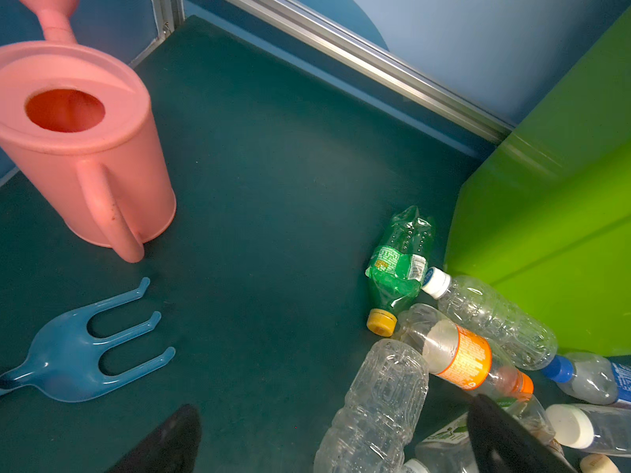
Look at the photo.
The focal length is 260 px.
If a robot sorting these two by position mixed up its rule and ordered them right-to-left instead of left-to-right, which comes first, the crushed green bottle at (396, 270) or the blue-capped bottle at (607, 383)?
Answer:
The blue-capped bottle
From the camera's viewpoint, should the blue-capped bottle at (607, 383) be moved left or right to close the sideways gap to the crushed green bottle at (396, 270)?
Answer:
Left
